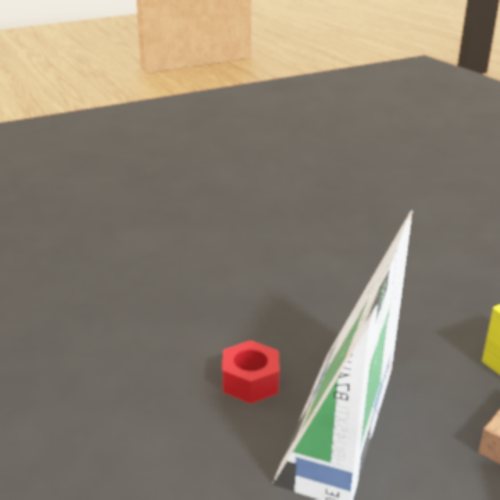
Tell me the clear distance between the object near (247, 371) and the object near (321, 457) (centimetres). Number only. 2
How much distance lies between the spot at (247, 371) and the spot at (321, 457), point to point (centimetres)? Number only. 8
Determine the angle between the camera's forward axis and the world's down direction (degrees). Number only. 60
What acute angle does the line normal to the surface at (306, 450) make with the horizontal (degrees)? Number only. 0
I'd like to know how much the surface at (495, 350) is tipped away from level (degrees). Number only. 90
